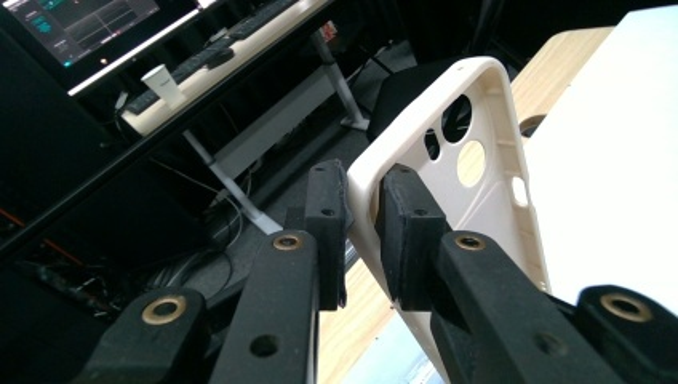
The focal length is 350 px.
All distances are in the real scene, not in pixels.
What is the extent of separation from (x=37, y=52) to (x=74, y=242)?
0.740 meters

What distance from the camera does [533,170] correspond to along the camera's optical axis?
1.255 ft

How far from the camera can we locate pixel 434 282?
0.082 m

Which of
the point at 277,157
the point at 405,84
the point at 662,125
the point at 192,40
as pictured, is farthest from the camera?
the point at 277,157

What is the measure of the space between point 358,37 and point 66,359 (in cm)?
178.8

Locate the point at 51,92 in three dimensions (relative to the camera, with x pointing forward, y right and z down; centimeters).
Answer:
(109.3, -91.1, -31.9)

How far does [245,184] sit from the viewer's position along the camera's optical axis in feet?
5.775

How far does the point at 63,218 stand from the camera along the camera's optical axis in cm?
73.3

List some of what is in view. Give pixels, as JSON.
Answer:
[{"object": "case", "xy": [448, 184]}]

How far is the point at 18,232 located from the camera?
698 millimetres

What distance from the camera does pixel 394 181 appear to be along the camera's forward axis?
96 mm

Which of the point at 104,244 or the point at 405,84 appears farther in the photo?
the point at 104,244

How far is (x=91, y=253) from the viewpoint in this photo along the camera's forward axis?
1458mm

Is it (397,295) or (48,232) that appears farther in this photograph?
(48,232)

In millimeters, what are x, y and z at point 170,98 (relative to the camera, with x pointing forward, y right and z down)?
(1003, -489, -273)

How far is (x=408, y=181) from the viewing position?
0.096 metres

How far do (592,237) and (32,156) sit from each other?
1549 mm

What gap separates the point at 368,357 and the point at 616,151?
32.4 centimetres
